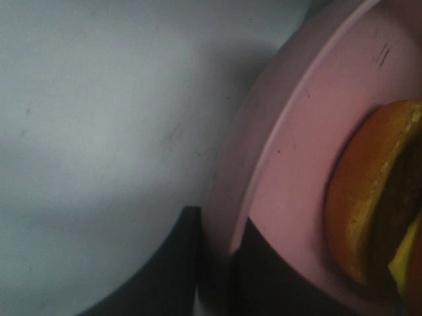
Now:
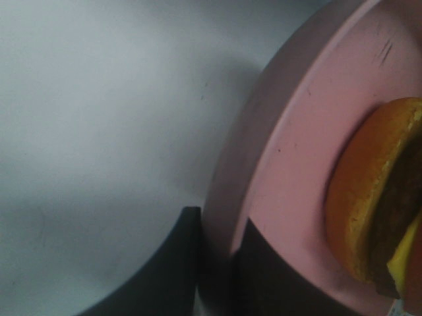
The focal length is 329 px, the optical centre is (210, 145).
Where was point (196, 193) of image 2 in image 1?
[37, 285]
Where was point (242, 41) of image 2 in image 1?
[91, 45]
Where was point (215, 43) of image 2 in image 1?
[30, 52]
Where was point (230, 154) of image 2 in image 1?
moved
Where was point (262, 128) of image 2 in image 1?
moved
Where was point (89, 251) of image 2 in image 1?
out of view
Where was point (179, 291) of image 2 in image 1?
on the gripper
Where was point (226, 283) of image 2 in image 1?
on the gripper
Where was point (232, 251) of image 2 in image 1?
on the gripper
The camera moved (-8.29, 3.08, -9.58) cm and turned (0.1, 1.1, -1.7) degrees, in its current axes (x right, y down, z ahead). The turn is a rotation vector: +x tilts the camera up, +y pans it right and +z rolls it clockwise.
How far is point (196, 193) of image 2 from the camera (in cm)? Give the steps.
Match in image 1: (37, 285)
Lens distortion: small
With the camera's turn undone = (37, 285) rotated by (-0.1, -1.1, 1.7) degrees = (25, 282)
Disparity in x = 25 - 196 = -171 px
Pixels from centre = 25 - 210 = -185 px
Depth = (focal length × move right - pixels from centre × move ahead) / disparity = (329 × (-8.29) - (-185) × (-9.58)) / (-171) = (-2727.41 - 1772.3) / (-171) = -4499.71 / (-171) = 26.3 cm
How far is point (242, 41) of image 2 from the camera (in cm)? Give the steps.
Match in image 1: (91, 45)
Lens distortion: small
With the camera's turn undone = (91, 45) rotated by (-0.1, -1.1, 1.7) degrees = (87, 41)
Disparity in x = 87 - 242 = -155 px
Pixels from centre = 87 - 210 = -123 px
Depth = (focal length × move right - pixels from centre × move ahead) / disparity = (329 × (-8.29) - (-123) × (-9.58)) / (-155) = (-2727.41 - 1178.34) / (-155) = -3905.75 / (-155) = 25.2 cm
